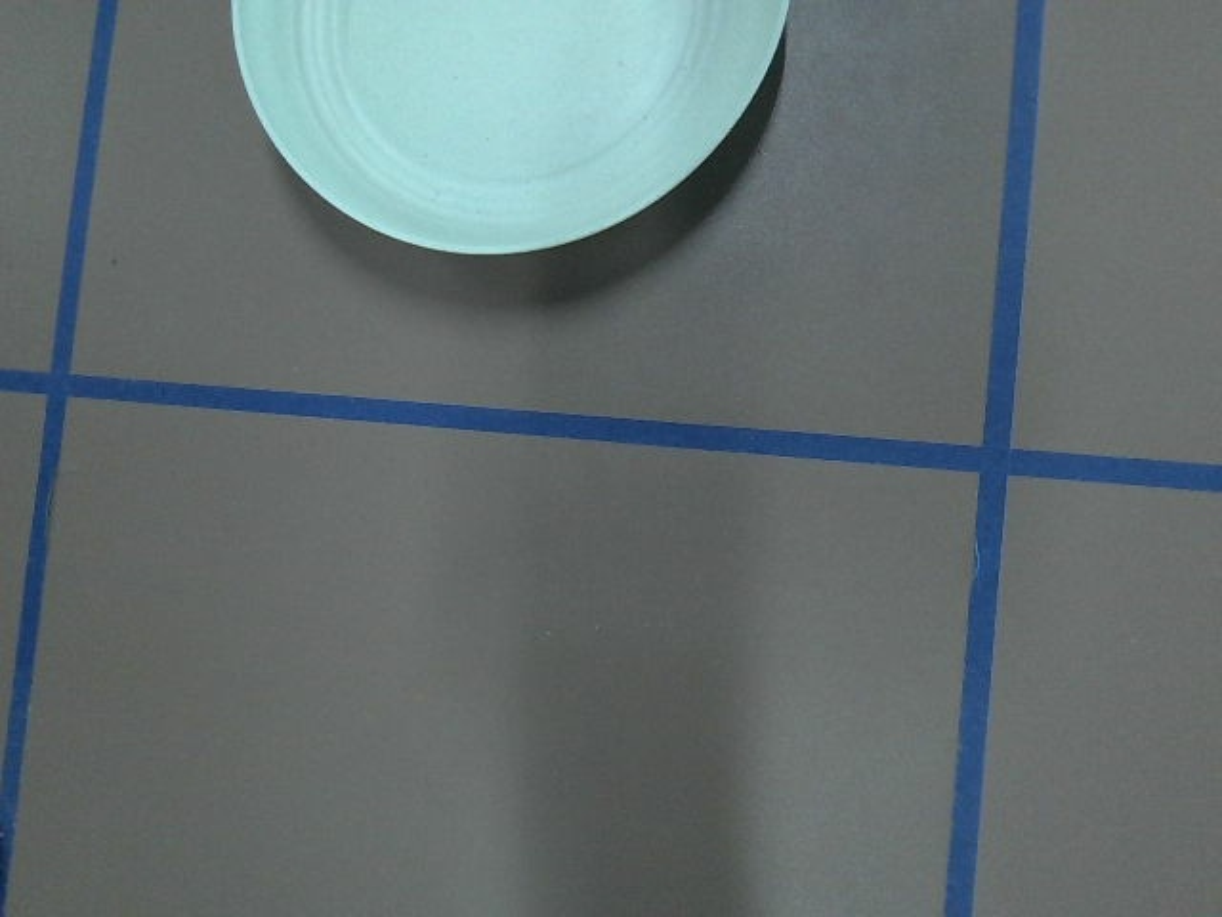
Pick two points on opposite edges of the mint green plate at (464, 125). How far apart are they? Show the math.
True size ≈ 18.9 cm
Edges: (264, 127), (730, 127)
Size in pixels = 730 − 264 = 466 px
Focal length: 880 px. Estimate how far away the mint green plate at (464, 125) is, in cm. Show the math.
Depth = focal length × true size ÷ size in pixels = 880 × 18.9 ÷ 466 = 35.7 cm
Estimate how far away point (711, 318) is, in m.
0.36
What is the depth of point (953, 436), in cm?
34.6
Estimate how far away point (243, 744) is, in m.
0.39
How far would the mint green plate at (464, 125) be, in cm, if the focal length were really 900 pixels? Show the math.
Depth = focal length × true size ÷ size in pixels = 900 × 18.9 ÷ 466 = 36.5 cm
